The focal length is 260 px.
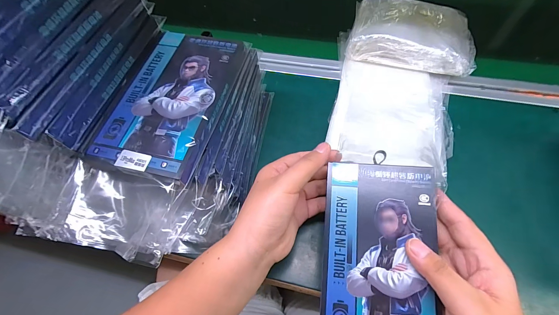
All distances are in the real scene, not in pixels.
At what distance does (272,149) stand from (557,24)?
2.259 feet

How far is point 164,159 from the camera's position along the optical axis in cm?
21.6

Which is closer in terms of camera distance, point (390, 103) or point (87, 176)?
point (87, 176)

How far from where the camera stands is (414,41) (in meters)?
0.36

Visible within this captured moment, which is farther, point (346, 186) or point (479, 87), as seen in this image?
point (479, 87)

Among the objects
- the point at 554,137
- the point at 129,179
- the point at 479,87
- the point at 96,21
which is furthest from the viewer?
the point at 479,87

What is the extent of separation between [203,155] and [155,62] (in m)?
0.12

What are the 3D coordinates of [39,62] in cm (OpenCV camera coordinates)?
(-17.0, -6.7, 18.6)

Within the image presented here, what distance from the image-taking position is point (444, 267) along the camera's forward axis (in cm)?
19.3

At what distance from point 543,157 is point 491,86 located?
123 millimetres

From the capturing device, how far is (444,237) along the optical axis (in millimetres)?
225

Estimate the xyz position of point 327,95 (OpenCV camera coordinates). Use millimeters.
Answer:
(71, -92, 382)

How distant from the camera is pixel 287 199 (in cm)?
21.7

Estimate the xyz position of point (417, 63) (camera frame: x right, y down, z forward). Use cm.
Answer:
(19.8, -13.5, 37.0)

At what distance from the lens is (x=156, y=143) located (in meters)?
0.22

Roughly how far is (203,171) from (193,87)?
0.08 metres

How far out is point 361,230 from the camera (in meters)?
0.23

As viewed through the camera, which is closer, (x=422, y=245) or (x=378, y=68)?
(x=422, y=245)

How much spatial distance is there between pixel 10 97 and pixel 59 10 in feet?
0.24

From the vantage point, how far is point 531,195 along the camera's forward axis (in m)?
0.30

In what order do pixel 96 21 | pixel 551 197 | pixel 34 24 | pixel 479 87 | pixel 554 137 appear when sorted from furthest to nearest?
pixel 479 87 → pixel 554 137 → pixel 551 197 → pixel 96 21 → pixel 34 24

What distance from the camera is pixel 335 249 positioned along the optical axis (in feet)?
0.74

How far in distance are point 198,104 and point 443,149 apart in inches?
11.66
